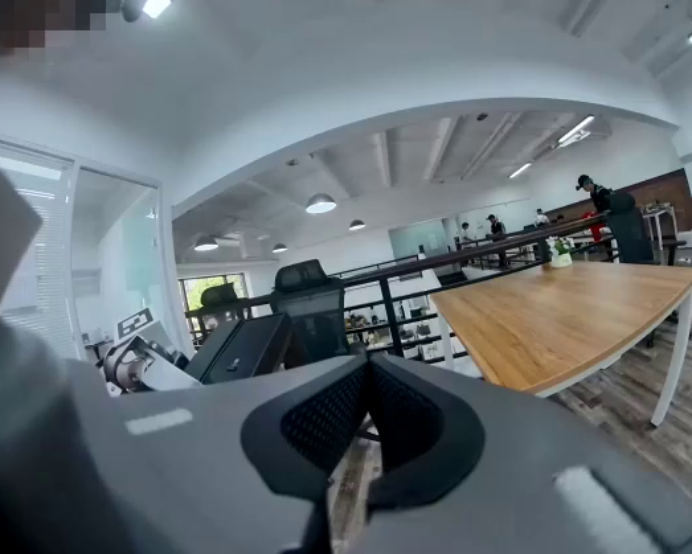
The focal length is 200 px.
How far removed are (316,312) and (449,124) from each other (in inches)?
164.29

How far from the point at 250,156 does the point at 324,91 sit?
0.859m

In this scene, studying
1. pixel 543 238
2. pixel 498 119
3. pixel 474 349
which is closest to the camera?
pixel 474 349

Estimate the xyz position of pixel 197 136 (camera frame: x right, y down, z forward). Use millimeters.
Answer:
(-1698, -1499, 1676)

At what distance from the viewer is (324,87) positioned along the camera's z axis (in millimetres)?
1291

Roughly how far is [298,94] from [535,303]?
2222mm

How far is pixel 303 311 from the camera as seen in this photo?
1.279 meters

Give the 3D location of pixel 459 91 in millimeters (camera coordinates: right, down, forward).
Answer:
(867, -1453, 1042)

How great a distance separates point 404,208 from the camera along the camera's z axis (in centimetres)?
548.2

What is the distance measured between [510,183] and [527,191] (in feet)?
2.142

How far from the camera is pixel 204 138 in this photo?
165.6cm

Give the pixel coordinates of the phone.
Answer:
(233, 365)

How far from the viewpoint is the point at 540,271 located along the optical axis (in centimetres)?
92.9

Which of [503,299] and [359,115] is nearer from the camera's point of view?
[503,299]

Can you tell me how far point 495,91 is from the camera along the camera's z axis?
958 millimetres

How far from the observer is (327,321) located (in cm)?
125.1

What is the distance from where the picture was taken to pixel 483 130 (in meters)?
3.161

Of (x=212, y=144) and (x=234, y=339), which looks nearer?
(x=234, y=339)
